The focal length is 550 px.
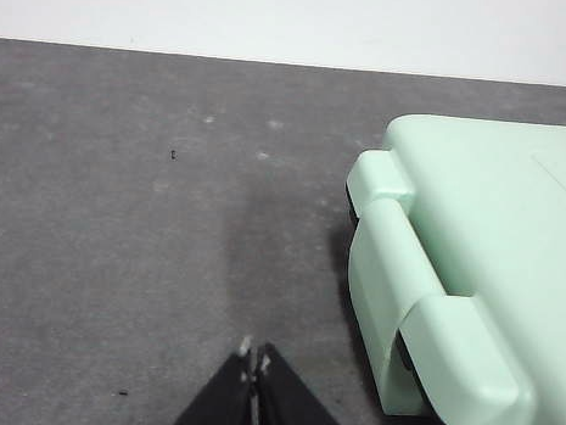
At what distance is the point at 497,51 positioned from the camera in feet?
2.38

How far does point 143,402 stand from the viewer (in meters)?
0.24

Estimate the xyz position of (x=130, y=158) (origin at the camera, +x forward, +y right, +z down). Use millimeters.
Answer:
(434, -120, -42)

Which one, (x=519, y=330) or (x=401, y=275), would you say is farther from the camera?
(x=401, y=275)

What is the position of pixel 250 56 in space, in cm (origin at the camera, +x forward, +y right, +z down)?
(69.2, -4.1, -19.3)

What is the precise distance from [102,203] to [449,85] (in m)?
0.48

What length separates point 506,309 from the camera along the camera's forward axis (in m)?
0.20

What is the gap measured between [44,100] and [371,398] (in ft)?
1.34

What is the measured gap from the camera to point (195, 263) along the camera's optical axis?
1.090 ft

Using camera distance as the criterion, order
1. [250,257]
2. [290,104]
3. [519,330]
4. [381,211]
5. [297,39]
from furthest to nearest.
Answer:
[297,39], [290,104], [250,257], [381,211], [519,330]

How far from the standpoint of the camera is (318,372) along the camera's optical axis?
273mm

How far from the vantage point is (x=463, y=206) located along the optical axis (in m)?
0.26

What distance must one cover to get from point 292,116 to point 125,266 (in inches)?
11.12

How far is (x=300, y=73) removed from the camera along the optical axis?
2.202 feet

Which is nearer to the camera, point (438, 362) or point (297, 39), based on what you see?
point (438, 362)

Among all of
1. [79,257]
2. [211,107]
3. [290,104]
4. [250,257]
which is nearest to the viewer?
[79,257]

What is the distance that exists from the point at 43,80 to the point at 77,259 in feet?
1.00

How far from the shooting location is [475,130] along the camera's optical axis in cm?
33.4

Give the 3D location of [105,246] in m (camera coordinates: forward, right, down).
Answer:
(0.334, -0.109, 0.021)

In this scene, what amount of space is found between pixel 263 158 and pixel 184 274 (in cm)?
16.9

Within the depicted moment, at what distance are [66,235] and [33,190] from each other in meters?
0.06

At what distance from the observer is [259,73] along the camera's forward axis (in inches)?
25.73

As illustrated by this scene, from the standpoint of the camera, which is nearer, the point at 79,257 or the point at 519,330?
the point at 519,330
